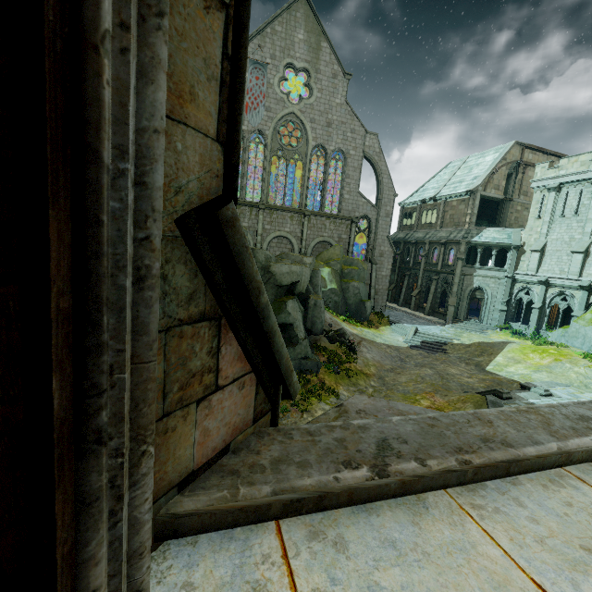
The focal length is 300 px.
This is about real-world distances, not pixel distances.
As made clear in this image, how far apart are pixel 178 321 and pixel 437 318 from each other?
37.4 meters

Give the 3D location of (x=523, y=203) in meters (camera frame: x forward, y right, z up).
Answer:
(34.25, 26.28, 10.76)

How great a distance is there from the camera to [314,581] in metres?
1.51

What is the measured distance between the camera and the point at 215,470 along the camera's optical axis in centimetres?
187

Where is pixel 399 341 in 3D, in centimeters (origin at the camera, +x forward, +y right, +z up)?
(2712, 945, -420)

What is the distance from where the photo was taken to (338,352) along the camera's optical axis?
2094 cm

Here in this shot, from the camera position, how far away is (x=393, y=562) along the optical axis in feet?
5.40

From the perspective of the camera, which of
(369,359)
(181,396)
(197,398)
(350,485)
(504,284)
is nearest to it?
(181,396)

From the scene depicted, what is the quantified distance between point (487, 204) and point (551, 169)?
20833 millimetres

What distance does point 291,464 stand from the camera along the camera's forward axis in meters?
1.99

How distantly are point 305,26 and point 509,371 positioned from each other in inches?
1396

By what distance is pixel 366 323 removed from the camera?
30.5 meters

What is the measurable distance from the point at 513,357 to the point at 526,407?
926 inches

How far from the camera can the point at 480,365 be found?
22.5m

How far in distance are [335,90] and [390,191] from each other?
12181mm

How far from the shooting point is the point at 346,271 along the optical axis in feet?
101

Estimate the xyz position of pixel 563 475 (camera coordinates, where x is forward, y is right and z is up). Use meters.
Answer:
(2.52, 2.28, -1.53)

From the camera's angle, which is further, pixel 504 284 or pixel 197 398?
pixel 504 284

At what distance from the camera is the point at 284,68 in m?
29.1

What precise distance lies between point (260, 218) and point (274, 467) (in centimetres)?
2991

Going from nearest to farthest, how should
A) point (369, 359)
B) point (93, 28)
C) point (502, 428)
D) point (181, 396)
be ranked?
point (93, 28) → point (181, 396) → point (502, 428) → point (369, 359)

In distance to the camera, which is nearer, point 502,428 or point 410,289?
point 502,428

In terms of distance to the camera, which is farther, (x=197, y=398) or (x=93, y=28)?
(x=197, y=398)
